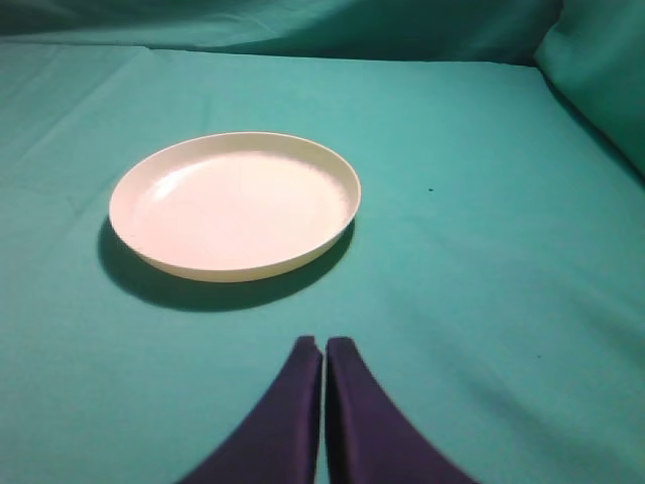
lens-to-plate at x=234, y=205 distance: 385 mm
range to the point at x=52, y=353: 273 mm
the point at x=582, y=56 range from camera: 522 mm
